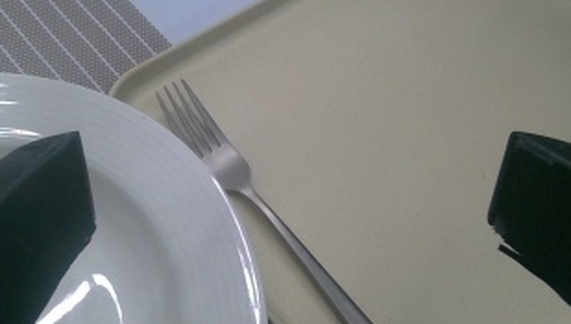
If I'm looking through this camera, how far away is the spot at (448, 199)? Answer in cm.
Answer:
23.2
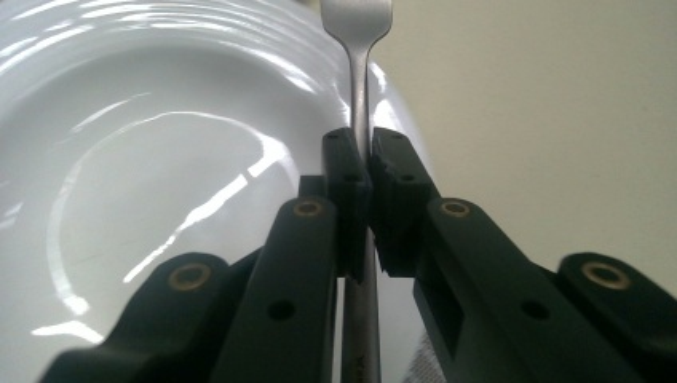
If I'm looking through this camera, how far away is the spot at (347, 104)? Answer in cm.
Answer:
15.1
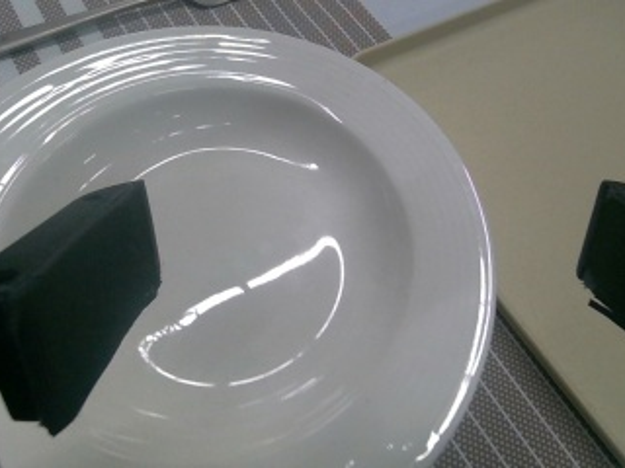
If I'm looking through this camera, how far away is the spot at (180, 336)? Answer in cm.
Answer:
17.0
